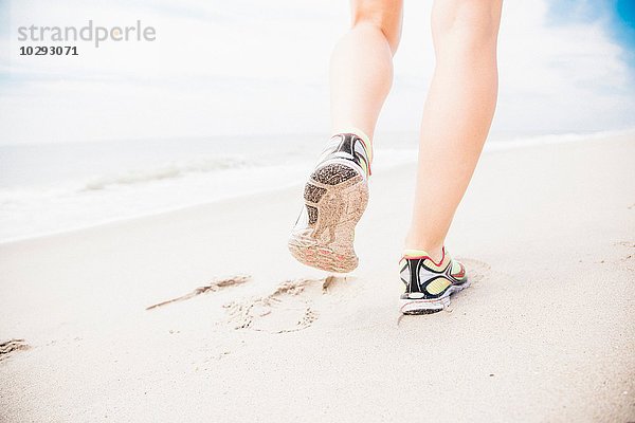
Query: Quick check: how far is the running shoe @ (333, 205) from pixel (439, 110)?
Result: 10.3 inches
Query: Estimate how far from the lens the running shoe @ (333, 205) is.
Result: 39.3 inches
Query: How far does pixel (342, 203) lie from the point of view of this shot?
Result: 39.5 inches
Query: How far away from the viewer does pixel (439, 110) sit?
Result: 41.3 inches
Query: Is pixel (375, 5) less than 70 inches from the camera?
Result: yes
